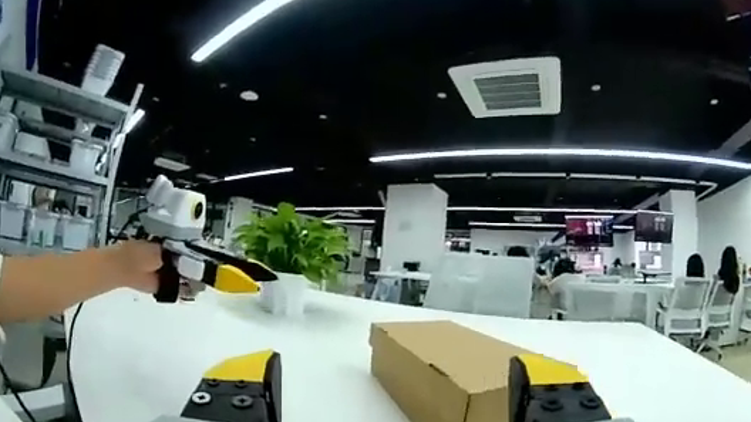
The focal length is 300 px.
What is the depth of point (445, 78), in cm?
256.8
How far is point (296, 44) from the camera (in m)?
2.206
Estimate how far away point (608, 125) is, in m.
2.648
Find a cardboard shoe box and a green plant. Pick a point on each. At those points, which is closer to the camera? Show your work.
Cardboard shoe box: pixel (441, 370), depth: about 27.2 cm
Green plant: pixel (296, 245), depth: about 82.8 cm
Comparison: 27.2 < 82.8
Closer: cardboard shoe box
